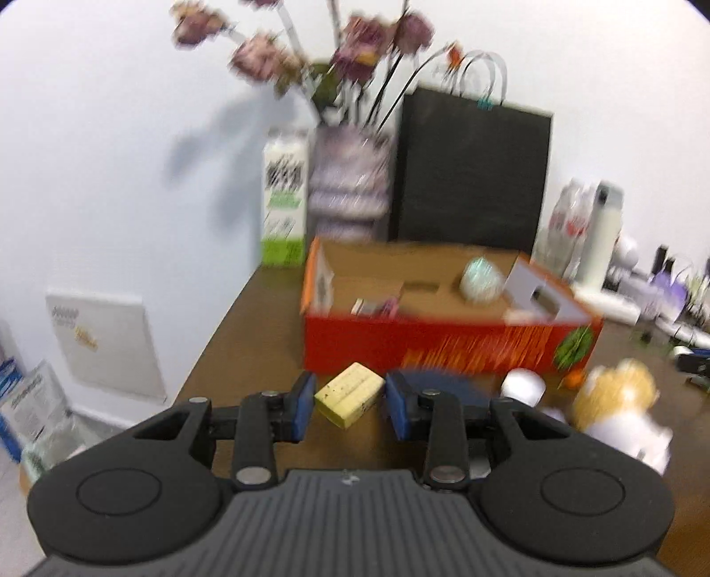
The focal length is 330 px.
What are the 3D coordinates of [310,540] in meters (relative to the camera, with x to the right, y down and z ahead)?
(-0.007, 0.039, 0.042)

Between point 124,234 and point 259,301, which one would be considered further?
point 124,234

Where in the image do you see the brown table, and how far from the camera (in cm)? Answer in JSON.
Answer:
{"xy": [258, 329], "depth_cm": 37.2}

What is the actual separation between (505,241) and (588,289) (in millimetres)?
197

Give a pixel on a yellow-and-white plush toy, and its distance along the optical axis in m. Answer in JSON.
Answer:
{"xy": [621, 409], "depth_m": 0.193}

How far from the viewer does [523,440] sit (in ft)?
0.224

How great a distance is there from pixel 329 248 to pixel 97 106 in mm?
674

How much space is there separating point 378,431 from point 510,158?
0.478 m

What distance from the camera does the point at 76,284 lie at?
68.7cm

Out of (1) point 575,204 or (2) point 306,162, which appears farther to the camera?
(1) point 575,204

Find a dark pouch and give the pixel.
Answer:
[448, 384]

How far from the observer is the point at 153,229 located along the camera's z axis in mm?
637

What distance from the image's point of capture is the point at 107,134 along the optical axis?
534 millimetres

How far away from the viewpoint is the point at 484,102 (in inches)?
17.95

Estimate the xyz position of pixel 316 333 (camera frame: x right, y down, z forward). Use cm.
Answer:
(-3.1, 3.2, 28.3)

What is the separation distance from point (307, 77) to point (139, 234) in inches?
20.14

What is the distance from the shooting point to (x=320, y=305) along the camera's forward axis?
356 mm

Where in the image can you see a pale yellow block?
(349,394)

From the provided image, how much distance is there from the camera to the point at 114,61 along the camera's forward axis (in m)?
0.460

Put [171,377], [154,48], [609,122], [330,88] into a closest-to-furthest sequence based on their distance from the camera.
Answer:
1. [330,88]
2. [154,48]
3. [609,122]
4. [171,377]

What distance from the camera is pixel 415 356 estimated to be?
0.971 feet
